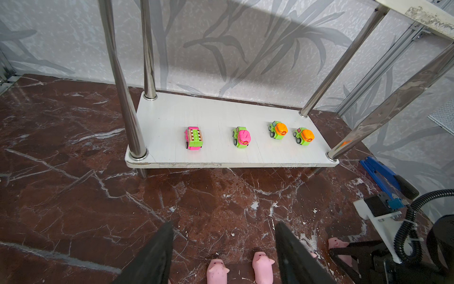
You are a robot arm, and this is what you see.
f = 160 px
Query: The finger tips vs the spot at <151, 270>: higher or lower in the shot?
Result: higher
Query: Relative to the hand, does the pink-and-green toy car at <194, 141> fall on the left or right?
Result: left
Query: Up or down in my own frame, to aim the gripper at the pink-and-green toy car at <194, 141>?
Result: down
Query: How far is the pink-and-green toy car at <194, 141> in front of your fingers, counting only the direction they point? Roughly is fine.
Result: about 20 cm
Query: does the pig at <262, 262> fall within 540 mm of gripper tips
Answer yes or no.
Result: yes
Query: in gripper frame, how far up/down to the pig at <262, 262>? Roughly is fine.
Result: down by 20 cm
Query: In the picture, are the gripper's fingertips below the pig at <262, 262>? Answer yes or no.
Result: no
